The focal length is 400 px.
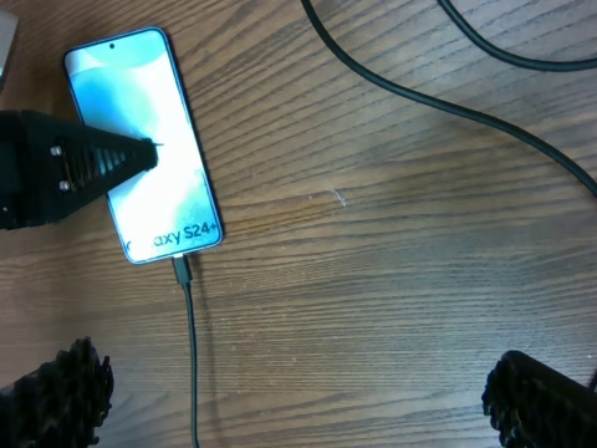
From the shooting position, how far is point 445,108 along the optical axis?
22.4 centimetres

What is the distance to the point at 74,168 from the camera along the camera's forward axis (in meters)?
0.26

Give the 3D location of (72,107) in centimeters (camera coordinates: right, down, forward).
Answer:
(-18.6, -9.6, 33.5)

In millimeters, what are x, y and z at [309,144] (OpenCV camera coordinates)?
(7, -52, 266)

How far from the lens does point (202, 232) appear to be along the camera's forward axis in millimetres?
307

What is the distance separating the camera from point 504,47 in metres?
0.21

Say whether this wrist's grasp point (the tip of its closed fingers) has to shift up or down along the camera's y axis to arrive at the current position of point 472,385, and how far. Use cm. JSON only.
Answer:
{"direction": "down", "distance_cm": 7.3}

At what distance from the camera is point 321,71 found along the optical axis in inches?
9.85

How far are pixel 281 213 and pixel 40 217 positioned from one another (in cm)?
14.8

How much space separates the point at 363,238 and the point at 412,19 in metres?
0.13

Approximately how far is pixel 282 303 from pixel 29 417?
0.795 ft

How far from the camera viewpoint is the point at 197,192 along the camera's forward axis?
30.1 centimetres

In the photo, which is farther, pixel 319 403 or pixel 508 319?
pixel 319 403

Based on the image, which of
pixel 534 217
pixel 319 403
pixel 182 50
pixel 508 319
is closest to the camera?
pixel 534 217

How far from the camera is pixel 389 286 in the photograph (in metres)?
0.27

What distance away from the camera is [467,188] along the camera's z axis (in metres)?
0.24

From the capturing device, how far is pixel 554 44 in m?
0.20

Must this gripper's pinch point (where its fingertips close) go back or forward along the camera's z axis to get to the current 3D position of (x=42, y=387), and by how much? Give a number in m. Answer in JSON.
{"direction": "back", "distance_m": 0.022}

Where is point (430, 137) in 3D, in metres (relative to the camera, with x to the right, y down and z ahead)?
(0.078, -0.051, 0.236)

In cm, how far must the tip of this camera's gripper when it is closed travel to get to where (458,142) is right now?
18.3

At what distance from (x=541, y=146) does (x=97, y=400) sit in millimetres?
226

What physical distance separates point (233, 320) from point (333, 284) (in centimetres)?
9.6

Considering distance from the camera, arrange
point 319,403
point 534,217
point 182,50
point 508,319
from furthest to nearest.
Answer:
point 319,403 → point 182,50 → point 508,319 → point 534,217

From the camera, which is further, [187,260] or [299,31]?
[187,260]

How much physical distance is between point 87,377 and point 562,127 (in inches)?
9.35

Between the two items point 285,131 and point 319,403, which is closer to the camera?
point 285,131

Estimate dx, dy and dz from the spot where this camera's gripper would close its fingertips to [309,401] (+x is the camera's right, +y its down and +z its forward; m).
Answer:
(0.006, 0.107, 0.227)
